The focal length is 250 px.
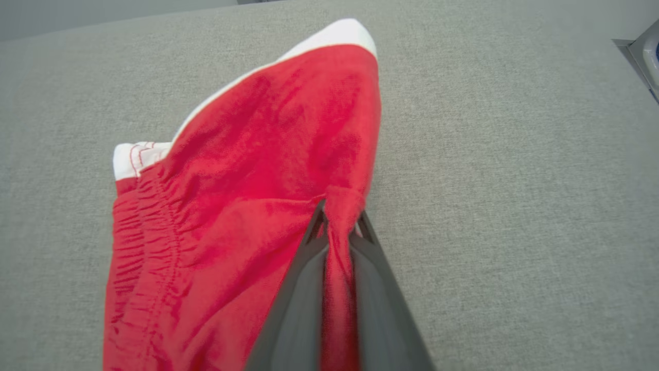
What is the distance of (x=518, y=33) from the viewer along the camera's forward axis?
230 millimetres

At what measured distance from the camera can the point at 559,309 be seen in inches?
5.46

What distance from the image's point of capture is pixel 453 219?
6.19 inches

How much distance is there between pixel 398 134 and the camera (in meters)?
0.181

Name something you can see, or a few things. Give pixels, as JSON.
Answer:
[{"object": "garment", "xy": [231, 180]}]

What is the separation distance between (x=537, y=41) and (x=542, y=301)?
0.229 metres

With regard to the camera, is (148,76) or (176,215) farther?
(148,76)

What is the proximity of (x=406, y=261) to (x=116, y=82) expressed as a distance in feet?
0.873

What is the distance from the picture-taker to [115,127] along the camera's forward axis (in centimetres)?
18.6

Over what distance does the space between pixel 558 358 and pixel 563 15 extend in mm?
313

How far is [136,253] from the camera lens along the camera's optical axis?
14.0 cm

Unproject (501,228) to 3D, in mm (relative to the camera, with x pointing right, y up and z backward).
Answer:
(107, -27, -155)

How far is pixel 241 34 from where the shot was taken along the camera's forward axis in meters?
0.229

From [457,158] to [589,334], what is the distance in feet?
0.409

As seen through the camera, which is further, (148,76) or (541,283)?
(148,76)

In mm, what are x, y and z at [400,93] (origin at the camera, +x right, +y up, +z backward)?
(56, 72, -196)

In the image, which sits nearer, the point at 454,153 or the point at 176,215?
the point at 176,215

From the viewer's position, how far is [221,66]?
0.209 m
